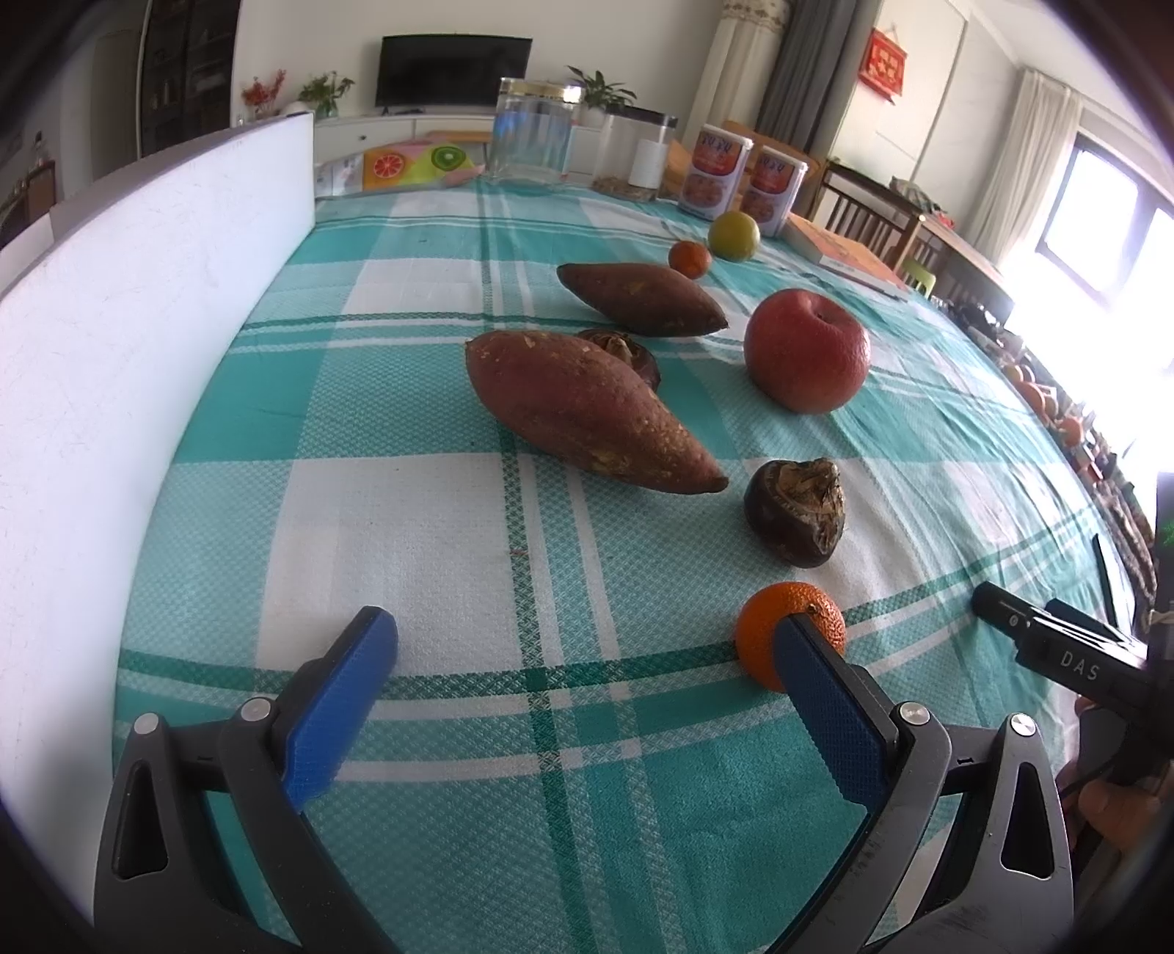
If this photo were printed on thin paper and held up to a light, would the red apple look to the left or right of the sweet potato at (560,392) when seen from the back? left
To tow the sweet potato farther from the red apple, which way should the robot drag it, left or right? left
